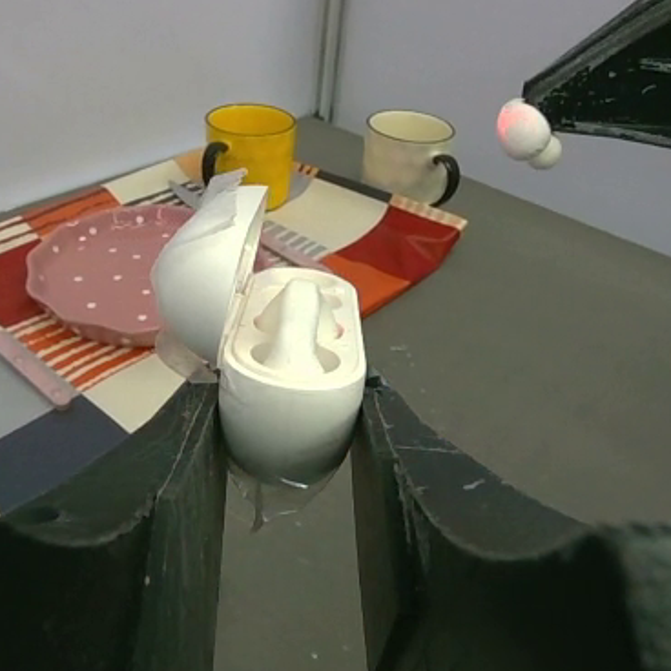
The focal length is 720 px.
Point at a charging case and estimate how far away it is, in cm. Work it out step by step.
Pixel: (278, 329)
Opposite edges: (202, 202), (340, 463)
Size in pixels = sqrt((340 - 202)**2 + (463 - 202)**2) = 295 px
Physical size ~ 5.3 cm
Depth = focal length * physical size / size in pixels = 720 * 5.3 / 295 = 12.9 cm
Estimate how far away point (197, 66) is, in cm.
84.3
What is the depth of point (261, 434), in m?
0.113
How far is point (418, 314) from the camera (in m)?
0.591
